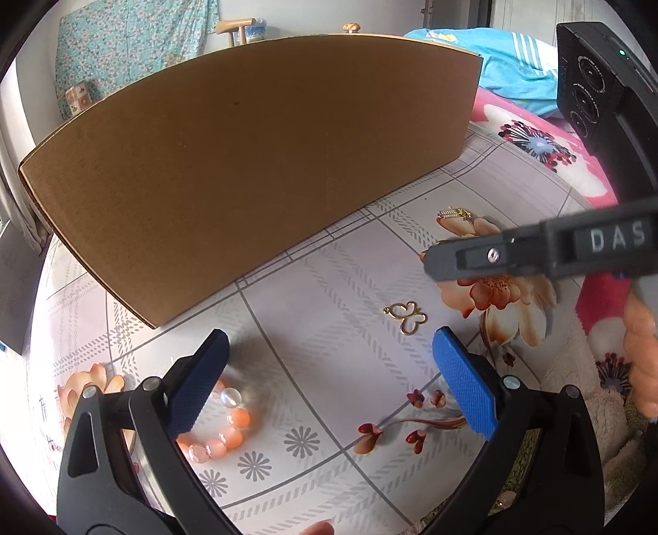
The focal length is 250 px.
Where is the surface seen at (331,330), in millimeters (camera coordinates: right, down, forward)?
(0, 33, 119)

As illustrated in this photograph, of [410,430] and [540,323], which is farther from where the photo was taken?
[540,323]

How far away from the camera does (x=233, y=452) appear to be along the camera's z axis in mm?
81

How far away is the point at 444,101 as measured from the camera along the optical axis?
14.1cm

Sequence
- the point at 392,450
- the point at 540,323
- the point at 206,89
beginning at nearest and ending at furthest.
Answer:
1. the point at 206,89
2. the point at 392,450
3. the point at 540,323

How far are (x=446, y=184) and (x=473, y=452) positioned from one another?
0.640 ft

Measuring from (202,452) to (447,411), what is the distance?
4.41 inches

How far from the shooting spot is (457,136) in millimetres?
188

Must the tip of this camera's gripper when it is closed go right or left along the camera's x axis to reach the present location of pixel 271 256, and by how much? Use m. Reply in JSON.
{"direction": "left", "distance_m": 0.034}

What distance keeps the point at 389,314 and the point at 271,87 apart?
4.50 inches

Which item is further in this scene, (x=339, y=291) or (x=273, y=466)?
(x=339, y=291)

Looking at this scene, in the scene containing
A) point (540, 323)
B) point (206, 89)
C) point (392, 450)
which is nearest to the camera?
point (206, 89)

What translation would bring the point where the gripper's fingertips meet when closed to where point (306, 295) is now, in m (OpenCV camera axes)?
(-0.012, -0.017, 0.000)

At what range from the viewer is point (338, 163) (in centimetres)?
12.5

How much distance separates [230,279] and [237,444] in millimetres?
86

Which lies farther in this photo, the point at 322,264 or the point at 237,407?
the point at 322,264

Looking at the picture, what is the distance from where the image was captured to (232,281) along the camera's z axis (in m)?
0.135

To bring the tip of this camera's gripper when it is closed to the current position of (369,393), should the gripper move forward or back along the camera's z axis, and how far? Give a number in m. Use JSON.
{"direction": "back", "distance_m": 0.031}

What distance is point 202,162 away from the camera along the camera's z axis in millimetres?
78

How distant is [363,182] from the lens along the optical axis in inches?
5.91

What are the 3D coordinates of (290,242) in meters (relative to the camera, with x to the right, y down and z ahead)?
(-0.023, -0.011, 0.145)

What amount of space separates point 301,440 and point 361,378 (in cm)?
3.9

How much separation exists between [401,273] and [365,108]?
0.091 m

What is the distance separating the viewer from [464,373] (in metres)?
0.075

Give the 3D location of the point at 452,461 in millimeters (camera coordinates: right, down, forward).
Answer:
(53, 88, 75)

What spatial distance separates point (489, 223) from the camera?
0.542 feet

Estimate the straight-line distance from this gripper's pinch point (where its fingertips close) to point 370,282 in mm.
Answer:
32
